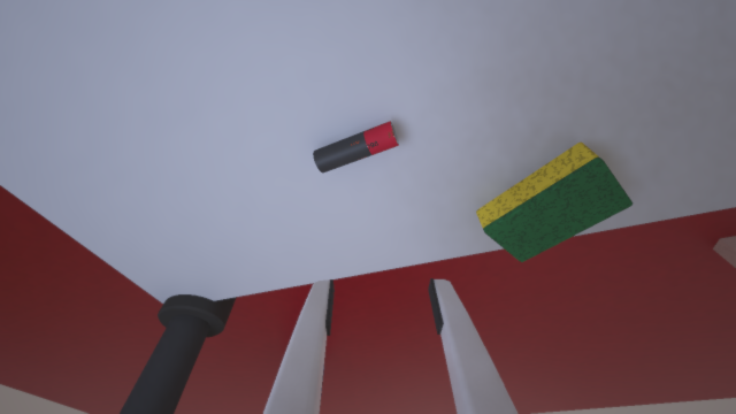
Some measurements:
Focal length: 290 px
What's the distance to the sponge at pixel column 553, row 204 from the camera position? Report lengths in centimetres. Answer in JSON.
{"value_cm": 25.5}
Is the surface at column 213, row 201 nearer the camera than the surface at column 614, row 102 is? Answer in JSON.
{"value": false}
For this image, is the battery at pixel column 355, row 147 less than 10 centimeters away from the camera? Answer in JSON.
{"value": false}
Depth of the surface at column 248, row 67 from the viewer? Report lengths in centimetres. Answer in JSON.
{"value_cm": 21.3}
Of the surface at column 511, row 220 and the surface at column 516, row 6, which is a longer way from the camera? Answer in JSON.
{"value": "surface at column 511, row 220"}
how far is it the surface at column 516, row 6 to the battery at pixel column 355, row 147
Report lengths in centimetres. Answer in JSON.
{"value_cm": 14.2}
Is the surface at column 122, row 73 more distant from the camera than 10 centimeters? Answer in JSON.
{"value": true}
